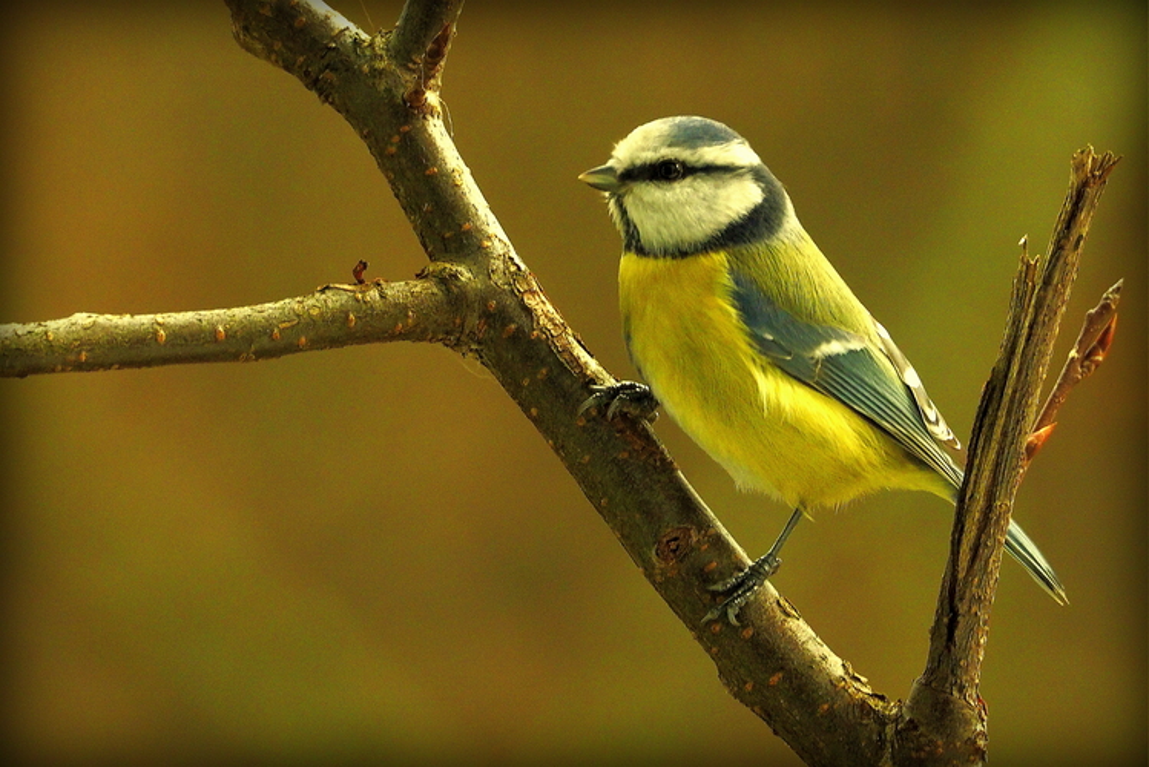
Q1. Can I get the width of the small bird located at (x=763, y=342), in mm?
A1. Roughly 45 mm.

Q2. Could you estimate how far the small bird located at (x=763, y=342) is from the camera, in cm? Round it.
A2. The depth is 27 cm.

